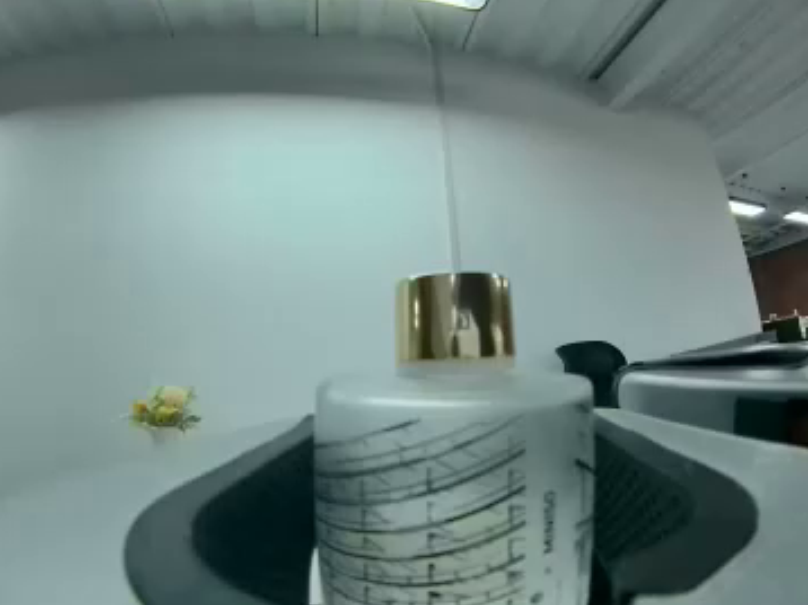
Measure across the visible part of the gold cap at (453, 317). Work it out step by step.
Physical span ≈ 2.1 cm
Endpoints: (452, 274), (455, 360)
Span in pixels = sqrt((455 - 452)^2 + (360 - 274)^2) = 86 px
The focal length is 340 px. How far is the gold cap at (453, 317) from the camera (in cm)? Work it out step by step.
Distance from the camera = focal length * physical span / span in pixels = 340 * 2.1 / 86 = 8.3 cm
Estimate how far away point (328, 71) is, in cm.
131.3
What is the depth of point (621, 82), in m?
1.64
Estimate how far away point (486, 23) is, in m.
1.44
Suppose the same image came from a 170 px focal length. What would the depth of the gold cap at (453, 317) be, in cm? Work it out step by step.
Distance from the camera = focal length * physical span / span in pixels = 170 * 2.1 / 86 = 4.2 cm
